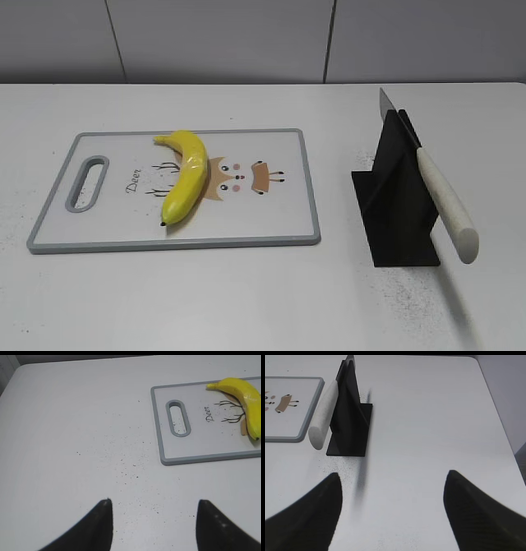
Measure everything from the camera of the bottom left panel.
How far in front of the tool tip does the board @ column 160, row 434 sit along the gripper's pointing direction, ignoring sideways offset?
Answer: roughly 32.9 centimeters
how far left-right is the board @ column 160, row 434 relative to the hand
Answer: right by 1.6 centimeters
